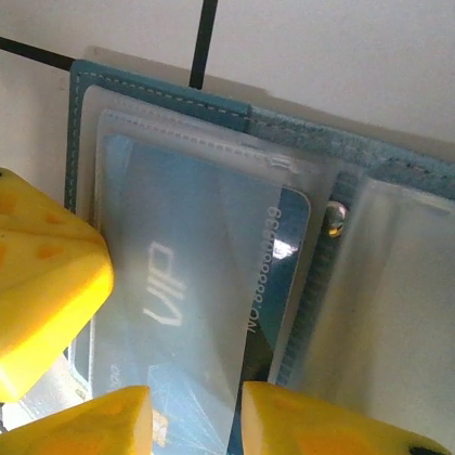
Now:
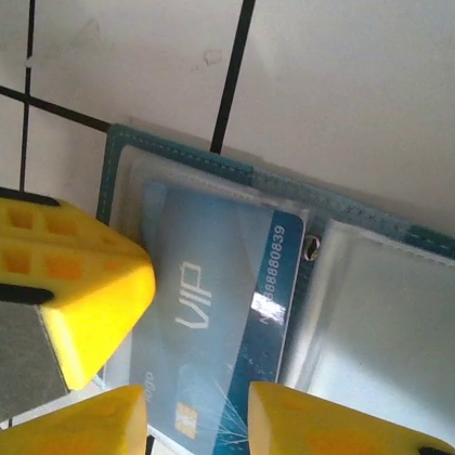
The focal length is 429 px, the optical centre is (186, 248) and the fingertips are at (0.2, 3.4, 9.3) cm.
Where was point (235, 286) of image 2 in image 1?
[216, 275]
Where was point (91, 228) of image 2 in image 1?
[33, 202]
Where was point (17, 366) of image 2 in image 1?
out of view
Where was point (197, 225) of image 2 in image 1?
[169, 195]
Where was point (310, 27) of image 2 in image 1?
out of view
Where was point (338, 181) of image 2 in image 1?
[376, 120]
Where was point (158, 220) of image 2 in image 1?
[122, 186]
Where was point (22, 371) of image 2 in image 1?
out of view
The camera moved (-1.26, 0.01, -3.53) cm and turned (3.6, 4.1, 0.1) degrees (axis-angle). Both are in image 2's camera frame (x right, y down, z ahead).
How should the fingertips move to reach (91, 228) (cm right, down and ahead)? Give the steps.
Same point in image 1: (33, 202)
Lens distortion: small
Corrected for the turn = (33, 202) rotated by (-3.6, -4.1, -0.1) degrees = (-2, 229)
Shift in x = -2 - 91 = -93 px
Pixels from centre = -2 - 186 = -188 px
Depth = (focal length * move right - pixels from centre * move ahead) / shift = (429 * (-1.26) - (-188) * (-3.53)) / (-93) = (-540.54 - 663.64) / (-93) = -1204.18 / (-93) = 12.9 cm
Right of the camera = (x - centre x) * depth / focal length = (91 - 186) * 12.9 / 429 = -2.9 cm
Down from the camera = (y - centre y) * depth / focal length = (228 - 248) * 12.9 / 429 = -0.6 cm
From the fingertips = (right, down, depth) - fingertips = (-2.9, -0.6, 12.9) - (0.2, 3.4, 9.3) = (-3.1, -4.0, 3.6) cm
Would closing now pinch that exact spot? no
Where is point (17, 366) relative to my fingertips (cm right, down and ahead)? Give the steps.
Same point in image 1: out of view, so can't triangulate
Estimated depth ~ 11.3 cm
Right of the camera = (x - centre x) * depth / focal length = (17 - 186) * 11.3 / 429 = -4.5 cm
Down from the camera = (y - centre y) * depth / focal length = (366 - 248) * 11.3 / 429 = 3.1 cm
From the fingertips = (right, down, depth) - fingertips = (-4.5, 3.1, 11.3) - (0.2, 3.4, 9.3) = (-4.7, -0.3, 2.0) cm
Would closing now pinch that exact spot? no
